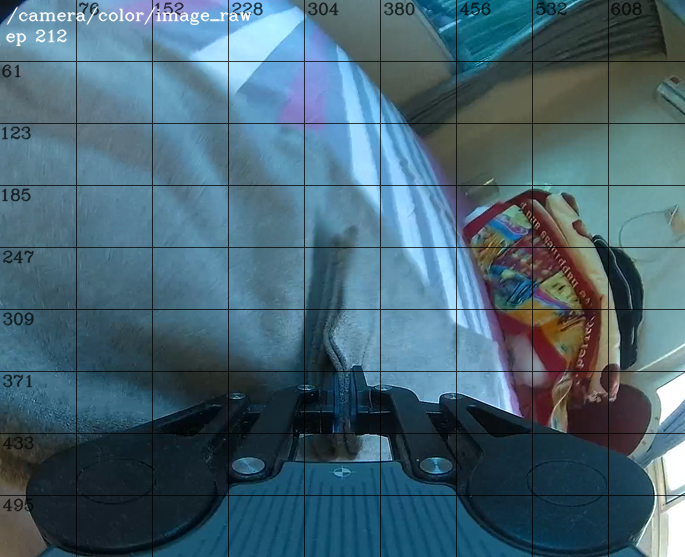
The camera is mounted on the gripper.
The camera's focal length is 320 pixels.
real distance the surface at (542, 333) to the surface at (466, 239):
34 centimetres.
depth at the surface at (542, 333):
67 centimetres.
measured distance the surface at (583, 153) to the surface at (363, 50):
142 centimetres.
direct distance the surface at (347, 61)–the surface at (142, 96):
90 centimetres.
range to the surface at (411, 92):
165 centimetres.
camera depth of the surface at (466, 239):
84 centimetres.
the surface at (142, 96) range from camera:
11 centimetres.
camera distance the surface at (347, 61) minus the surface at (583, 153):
-60 centimetres.
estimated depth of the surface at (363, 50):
139 centimetres.
